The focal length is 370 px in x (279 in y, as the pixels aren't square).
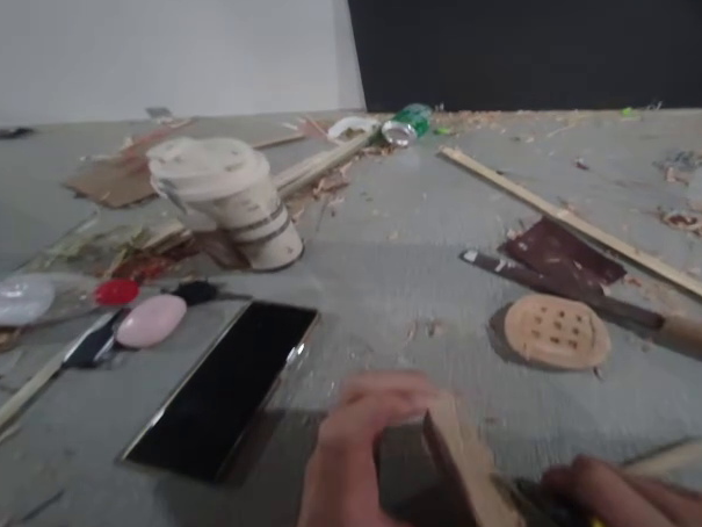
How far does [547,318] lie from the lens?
31.6 cm

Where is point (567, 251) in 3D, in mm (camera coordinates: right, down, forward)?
(232, -14, 356)

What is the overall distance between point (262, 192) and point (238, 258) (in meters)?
0.091

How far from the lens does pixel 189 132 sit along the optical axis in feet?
2.460

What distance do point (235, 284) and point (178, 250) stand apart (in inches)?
4.52

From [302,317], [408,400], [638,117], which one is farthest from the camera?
[638,117]

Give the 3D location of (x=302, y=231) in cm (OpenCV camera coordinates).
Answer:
(-5.6, -5.8, 48.8)

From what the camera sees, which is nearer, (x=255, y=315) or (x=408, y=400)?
(x=408, y=400)

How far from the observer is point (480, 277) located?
374mm

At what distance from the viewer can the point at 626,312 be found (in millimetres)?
308

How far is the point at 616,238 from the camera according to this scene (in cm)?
36.2

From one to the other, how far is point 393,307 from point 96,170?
0.623 m

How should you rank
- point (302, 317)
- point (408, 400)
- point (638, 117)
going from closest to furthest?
point (408, 400) → point (302, 317) → point (638, 117)

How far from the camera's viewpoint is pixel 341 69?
2.241ft

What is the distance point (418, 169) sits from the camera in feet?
1.777

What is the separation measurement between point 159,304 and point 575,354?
15.38 inches

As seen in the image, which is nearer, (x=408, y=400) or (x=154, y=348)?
(x=408, y=400)

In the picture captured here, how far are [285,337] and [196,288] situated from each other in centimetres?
14.0

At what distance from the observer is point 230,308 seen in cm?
41.9

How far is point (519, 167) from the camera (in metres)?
0.496

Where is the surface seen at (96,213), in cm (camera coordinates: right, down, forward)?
(-35.1, -10.3, 60.9)

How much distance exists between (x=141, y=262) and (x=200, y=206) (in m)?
0.218

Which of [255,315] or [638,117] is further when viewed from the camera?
[638,117]
